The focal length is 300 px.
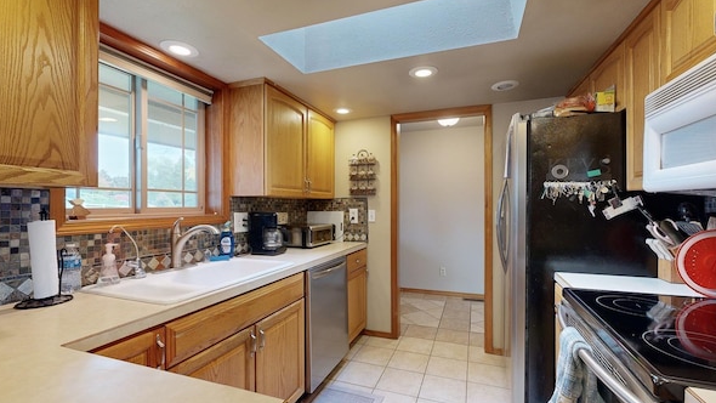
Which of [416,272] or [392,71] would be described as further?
[416,272]

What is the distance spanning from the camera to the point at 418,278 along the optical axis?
13.2 ft

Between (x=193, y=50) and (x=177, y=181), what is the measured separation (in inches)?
31.0

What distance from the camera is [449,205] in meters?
3.85

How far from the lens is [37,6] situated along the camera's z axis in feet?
3.15

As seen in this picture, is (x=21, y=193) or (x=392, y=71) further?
(x=392, y=71)

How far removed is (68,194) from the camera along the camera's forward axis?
1.41 metres

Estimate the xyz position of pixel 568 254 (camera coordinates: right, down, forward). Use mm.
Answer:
(1062, 266, 1470)

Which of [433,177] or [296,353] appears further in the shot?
[433,177]

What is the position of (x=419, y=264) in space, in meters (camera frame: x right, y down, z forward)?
(0.84, 0.85, 4.03)

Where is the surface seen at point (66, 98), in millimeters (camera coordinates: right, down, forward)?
(-939, -330, 1023)

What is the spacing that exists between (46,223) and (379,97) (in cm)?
196

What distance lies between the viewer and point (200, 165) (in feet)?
6.94

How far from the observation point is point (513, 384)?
162 centimetres

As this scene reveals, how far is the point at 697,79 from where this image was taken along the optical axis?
87 centimetres

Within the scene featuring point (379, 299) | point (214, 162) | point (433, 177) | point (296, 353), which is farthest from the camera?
point (433, 177)

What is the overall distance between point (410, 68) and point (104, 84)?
63.6 inches

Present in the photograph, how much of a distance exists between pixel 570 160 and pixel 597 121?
22 cm

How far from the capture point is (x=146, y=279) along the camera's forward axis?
150 centimetres

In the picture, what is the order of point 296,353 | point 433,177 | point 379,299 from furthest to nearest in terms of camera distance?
point 433,177 → point 379,299 → point 296,353

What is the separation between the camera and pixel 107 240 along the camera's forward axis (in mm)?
1466

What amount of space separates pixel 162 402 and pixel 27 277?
114 cm

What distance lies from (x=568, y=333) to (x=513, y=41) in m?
1.35
